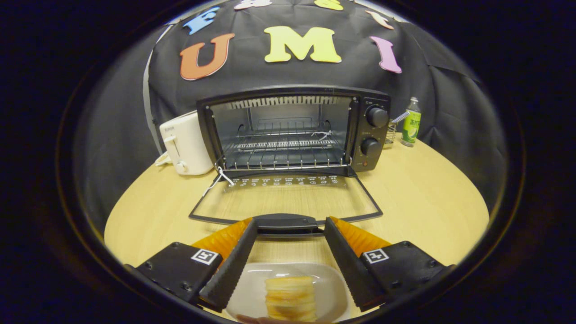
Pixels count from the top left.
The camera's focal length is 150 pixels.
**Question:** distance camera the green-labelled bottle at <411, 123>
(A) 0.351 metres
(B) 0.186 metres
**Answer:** A

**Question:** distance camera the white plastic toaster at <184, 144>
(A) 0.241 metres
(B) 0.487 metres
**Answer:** A

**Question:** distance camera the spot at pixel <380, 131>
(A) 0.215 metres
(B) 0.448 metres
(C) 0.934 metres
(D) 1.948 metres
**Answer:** A

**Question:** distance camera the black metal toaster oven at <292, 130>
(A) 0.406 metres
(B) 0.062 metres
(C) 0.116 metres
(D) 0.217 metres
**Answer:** A

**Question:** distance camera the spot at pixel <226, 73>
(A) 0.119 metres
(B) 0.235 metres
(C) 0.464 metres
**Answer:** C

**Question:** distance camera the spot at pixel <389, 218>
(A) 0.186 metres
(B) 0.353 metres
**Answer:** A

